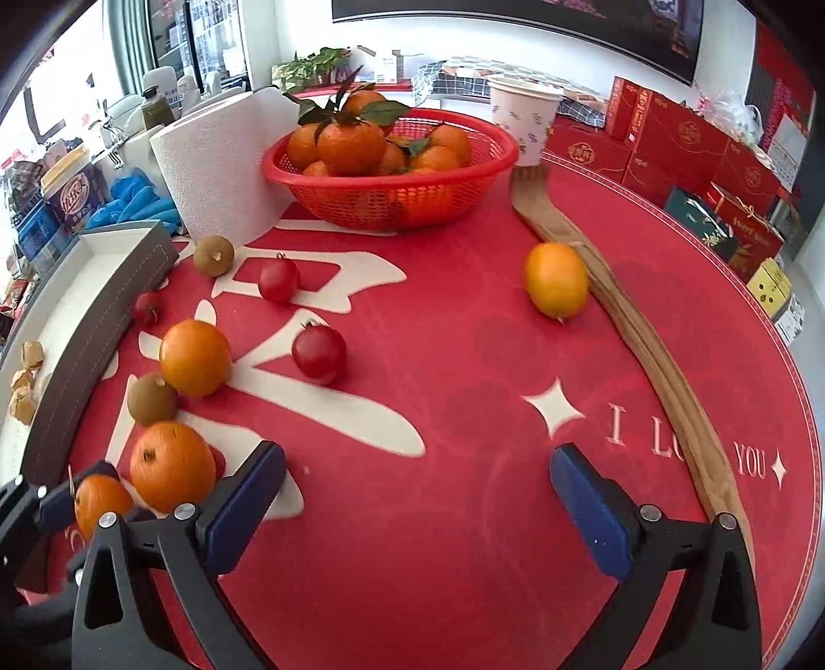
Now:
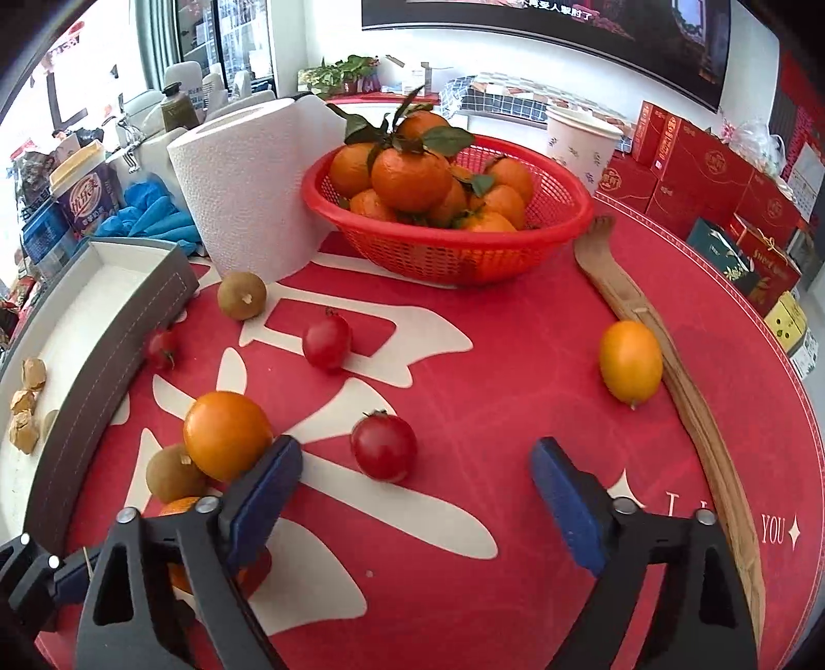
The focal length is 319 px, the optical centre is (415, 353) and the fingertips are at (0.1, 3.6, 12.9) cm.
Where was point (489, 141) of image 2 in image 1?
[432, 113]
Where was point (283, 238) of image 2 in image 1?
[248, 209]
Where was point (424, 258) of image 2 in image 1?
[360, 207]
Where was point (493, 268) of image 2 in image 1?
[420, 210]
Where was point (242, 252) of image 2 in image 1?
[214, 222]
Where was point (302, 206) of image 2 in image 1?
[264, 180]
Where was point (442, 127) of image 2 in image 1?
[377, 102]
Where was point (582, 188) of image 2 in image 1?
[511, 140]
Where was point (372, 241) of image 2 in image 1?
[316, 198]
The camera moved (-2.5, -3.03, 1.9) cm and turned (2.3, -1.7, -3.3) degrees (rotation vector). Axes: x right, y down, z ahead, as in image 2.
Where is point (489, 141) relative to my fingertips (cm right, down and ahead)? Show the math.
In image 1: (432, 113)
Lens distortion: too large to triangulate
Depth ≈ 20.7 cm
Right of the camera ≈ 5.8 cm
Down from the camera ≈ -16.8 cm
Offset = (right, down, depth) - fingertips = (5.8, -16.8, 20.7) - (0.1, 3.6, 12.9) = (5.7, -20.4, 7.8) cm
If I closed now, would that point be between the fingertips? no
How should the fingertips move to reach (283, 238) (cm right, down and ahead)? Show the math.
In image 1: (248, 209)
Lens distortion: too large to triangulate
Depth ≈ 16.0 cm
Right of the camera ≈ -7.4 cm
Down from the camera ≈ -6.4 cm
Offset = (right, down, depth) - fingertips = (-7.4, -6.4, 16.0) - (0.1, 3.6, 12.9) = (-7.5, -10.0, 3.1) cm
If I closed now, would that point be between the fingertips? no
